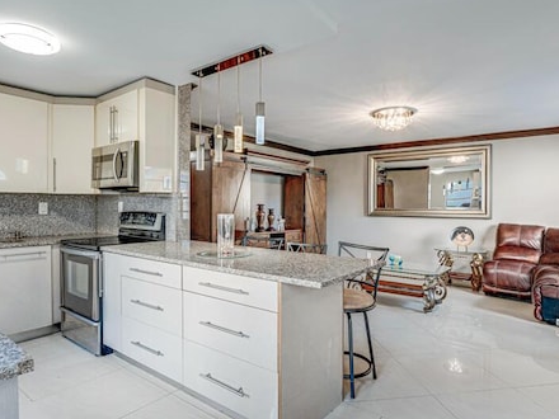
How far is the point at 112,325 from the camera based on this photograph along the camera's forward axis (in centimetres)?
276

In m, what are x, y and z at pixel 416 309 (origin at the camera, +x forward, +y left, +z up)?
(4.16, -1.54, -1.12)

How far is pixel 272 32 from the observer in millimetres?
2111

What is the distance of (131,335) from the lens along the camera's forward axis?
262 centimetres

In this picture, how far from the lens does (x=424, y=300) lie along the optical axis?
4000mm

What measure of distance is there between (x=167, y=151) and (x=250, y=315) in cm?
185

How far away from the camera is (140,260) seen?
2502 mm

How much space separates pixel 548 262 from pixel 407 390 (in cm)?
333

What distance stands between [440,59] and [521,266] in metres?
3.19

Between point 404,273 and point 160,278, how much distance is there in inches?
116

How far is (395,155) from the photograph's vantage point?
603 centimetres

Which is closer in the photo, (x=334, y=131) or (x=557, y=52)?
(x=557, y=52)

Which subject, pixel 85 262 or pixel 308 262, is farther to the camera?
pixel 85 262

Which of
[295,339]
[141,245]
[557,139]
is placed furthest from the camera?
[557,139]

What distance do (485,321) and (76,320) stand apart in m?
3.85

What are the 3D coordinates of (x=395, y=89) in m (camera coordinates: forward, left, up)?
(3.25, -1.05, 1.08)

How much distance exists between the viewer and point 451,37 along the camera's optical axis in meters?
2.26

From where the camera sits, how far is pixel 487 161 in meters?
5.31

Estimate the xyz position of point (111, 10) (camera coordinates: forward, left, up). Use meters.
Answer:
(1.91, 0.90, 1.06)

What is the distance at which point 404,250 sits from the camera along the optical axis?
603cm

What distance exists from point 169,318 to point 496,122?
175 inches

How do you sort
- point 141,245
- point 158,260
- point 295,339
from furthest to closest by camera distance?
point 141,245 > point 158,260 > point 295,339

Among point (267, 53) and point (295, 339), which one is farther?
point (267, 53)
